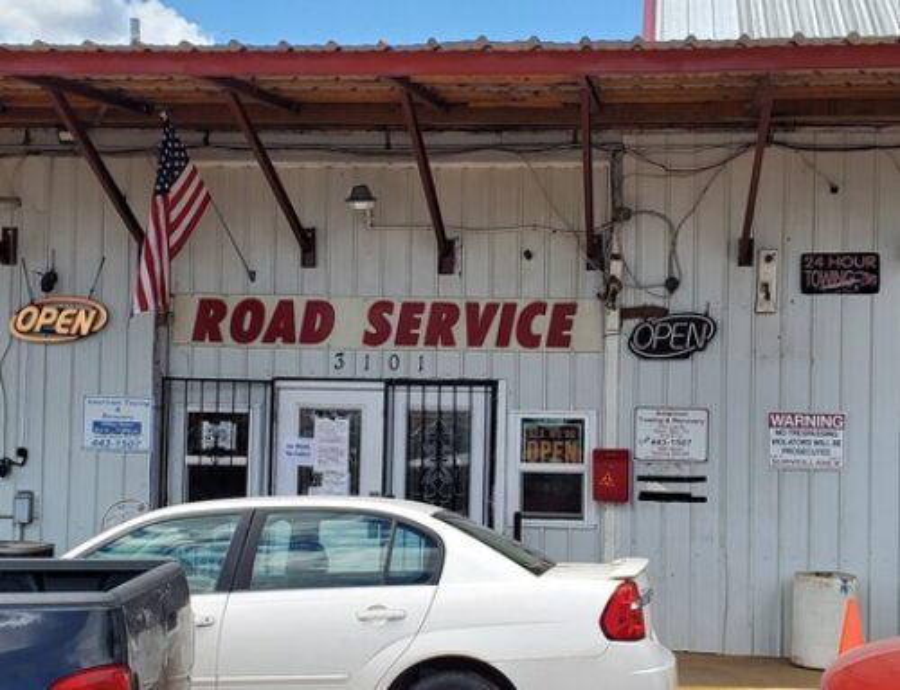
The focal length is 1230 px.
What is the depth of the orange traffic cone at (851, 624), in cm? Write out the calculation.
Endpoints: (851, 595), (844, 653)
True span ~ 37.6 cm
Span in the image = sqrt((851 - 844)**2 + (653 - 595)**2) = 58 px
Distance from the camera = focal length * true span / span in the image = 1230 * 37.6 / 58 = 797.4 cm
